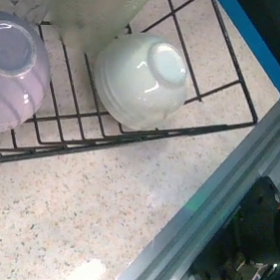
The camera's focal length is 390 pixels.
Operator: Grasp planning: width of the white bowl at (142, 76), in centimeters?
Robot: 9.7 cm
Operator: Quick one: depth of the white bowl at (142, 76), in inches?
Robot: 15.7 in
